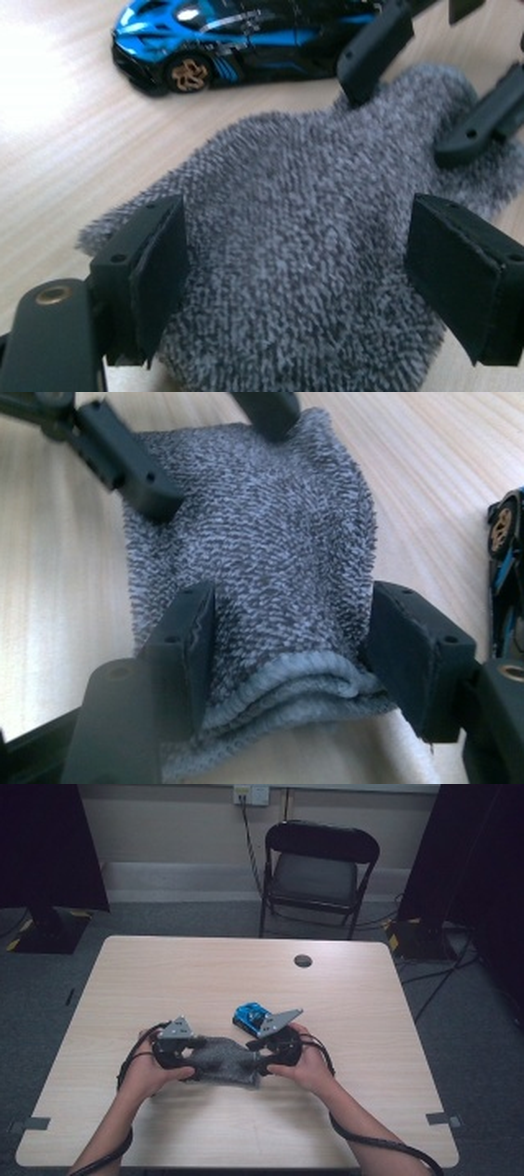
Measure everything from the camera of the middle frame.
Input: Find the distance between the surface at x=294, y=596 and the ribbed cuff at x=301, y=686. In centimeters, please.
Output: 2.3cm.
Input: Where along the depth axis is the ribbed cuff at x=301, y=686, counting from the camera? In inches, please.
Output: 3.2in.
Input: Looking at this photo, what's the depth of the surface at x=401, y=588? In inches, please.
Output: 3.5in.
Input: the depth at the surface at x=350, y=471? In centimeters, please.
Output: 13.3cm.
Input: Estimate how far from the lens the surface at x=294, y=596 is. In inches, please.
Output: 3.7in.
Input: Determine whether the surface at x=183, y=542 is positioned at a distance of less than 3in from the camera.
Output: No.
